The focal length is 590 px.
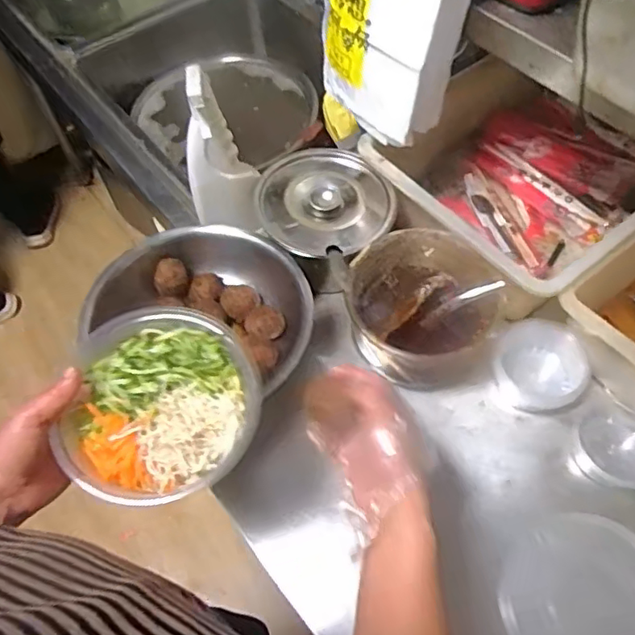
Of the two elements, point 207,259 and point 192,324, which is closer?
point 192,324

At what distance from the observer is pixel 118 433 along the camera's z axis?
1.547 feet

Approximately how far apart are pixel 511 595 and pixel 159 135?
100.4cm

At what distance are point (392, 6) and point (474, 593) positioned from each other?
625 mm

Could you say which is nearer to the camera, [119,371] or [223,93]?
[119,371]

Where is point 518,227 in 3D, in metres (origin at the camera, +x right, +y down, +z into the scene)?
(0.278, -0.124, 0.816)

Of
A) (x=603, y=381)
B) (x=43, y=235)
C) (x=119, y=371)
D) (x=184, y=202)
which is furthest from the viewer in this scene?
(x=43, y=235)

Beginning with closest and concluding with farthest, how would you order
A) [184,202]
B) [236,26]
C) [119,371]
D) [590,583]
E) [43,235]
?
[119,371], [590,583], [184,202], [236,26], [43,235]

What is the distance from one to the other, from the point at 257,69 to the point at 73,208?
93.6cm

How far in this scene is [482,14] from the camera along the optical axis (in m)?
0.621

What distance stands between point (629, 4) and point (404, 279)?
35.7cm

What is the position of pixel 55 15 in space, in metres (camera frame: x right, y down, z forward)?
(-0.619, -0.712, 1.394)

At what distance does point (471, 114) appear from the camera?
34.97 inches

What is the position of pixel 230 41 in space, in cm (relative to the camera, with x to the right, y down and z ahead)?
(-17.9, -57.2, 122.3)

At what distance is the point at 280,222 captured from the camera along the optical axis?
0.741 metres

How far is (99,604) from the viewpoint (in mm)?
318

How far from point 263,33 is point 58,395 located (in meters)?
0.985

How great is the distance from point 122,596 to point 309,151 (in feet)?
1.966

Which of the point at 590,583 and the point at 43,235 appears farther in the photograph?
the point at 43,235

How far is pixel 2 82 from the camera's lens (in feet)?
5.301

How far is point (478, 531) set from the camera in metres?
0.659

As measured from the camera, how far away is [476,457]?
0.676 m

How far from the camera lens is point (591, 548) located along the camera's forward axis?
0.617 m
